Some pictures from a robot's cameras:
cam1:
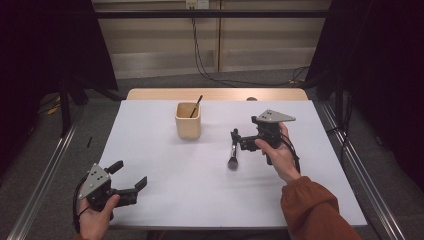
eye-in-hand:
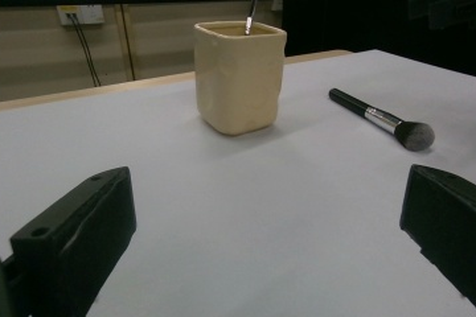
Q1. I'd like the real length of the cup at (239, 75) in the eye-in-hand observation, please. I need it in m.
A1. Around 0.136 m

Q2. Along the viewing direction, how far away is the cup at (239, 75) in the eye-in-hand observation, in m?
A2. Around 0.285 m

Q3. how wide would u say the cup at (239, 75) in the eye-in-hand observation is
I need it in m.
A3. Around 0.094 m

